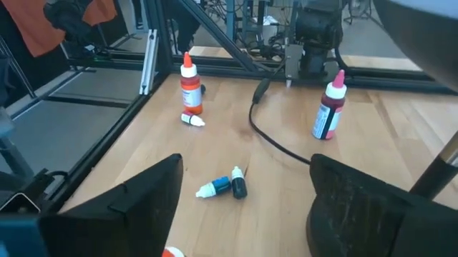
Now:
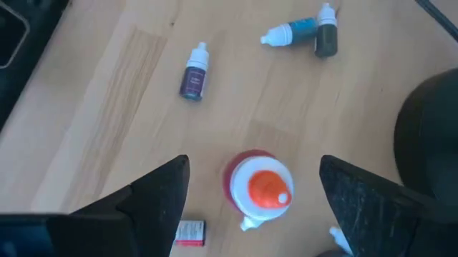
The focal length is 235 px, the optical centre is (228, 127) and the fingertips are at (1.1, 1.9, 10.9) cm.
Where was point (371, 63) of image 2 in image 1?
[276, 196]
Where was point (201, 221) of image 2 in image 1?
out of view
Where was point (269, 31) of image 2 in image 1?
[200, 188]
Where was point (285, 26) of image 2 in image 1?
[209, 184]
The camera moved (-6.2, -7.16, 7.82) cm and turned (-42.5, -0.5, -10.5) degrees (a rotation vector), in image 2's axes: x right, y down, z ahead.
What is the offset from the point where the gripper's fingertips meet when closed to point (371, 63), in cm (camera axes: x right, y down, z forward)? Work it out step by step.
Match in image 1: (276, 196)
Lens distortion: small
With the camera's turn undone = (276, 196) rotated by (42.5, 0.5, 10.5) degrees = (284, 22)
Parallax in x = 284 - 371 = -87 px
Pixels from centre = 284 - 228 = 56 px
Depth = (focal length × move right - pixels from centre × move ahead) / parallax = (235 × (-6.2) - 56 × 7.82) / (-87) = (-1457 - 437.92) / (-87) = -1894.92 / (-87) = 21.8 cm
Right of the camera = (x - centre x) × depth / focal length = (371 - 228) × 21.8 / 235 = 13.3 cm
Down from the camera = (y - centre y) × depth / focal length = (63 - 127) × 21.8 / 235 = -5.9 cm
Offset = (right, down, depth) - fingertips = (13.3, -5.9, 21.8) - (1.1, 1.9, 10.9) = (12.2, -7.8, 10.9) cm
Is that point where the fingertips would close? no
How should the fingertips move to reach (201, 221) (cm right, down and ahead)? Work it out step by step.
Match in image 1: out of view, so can't triangulate
Depth ≈ 17.4 cm
Right of the camera = (x - centre x) × depth / focal length = (201 - 228) × 17.4 / 235 = -2.0 cm
Down from the camera = (y - centre y) × depth / focal length = (221 - 127) × 17.4 / 235 = 7.0 cm
Offset = (right, down, depth) - fingertips = (-2.0, 7.0, 17.4) - (1.1, 1.9, 10.9) = (-3.1, 5.1, 6.5) cm
Is that point where the fingertips would close? no
